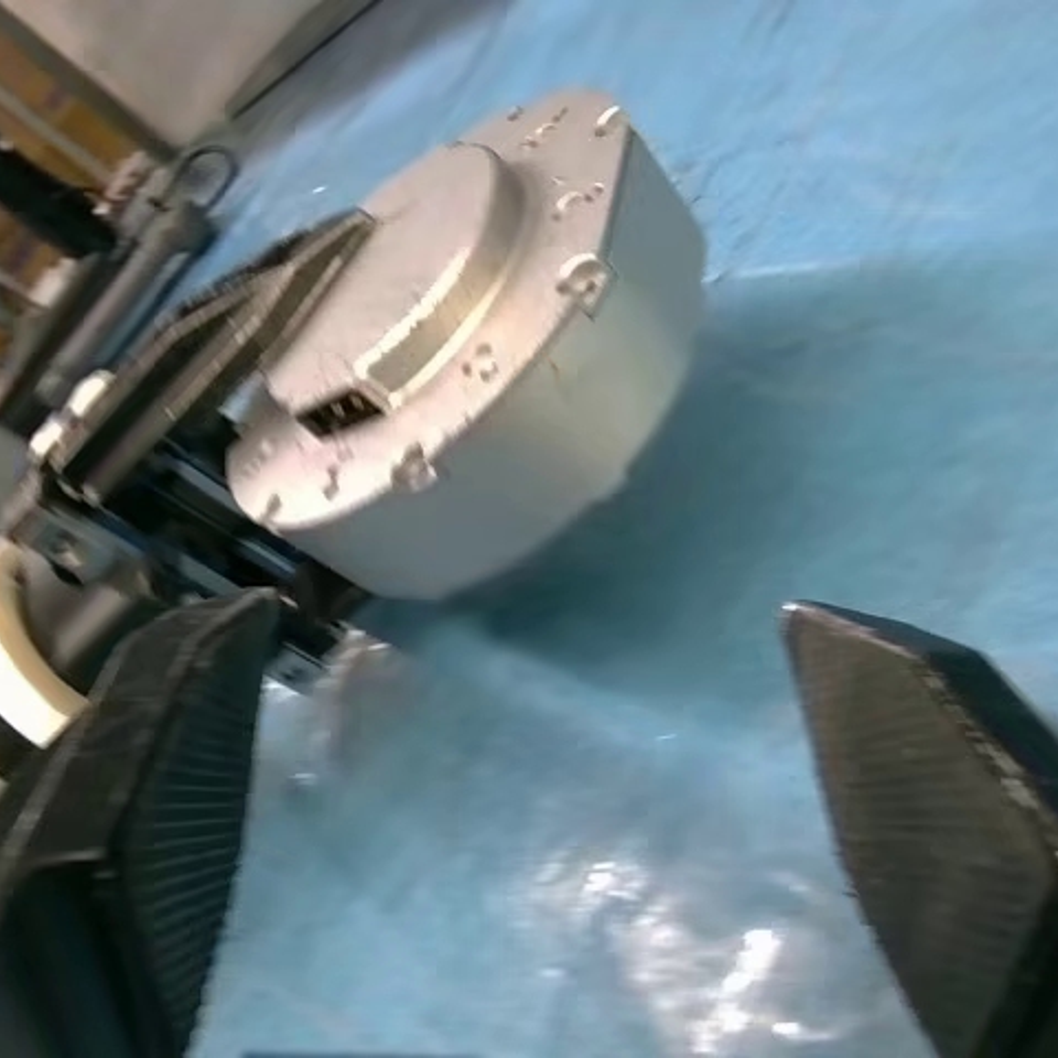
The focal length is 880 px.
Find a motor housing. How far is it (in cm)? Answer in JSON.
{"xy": [472, 351], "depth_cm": 12.0}
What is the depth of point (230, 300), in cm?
15.8
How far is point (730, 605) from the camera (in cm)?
15.2
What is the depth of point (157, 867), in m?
0.07
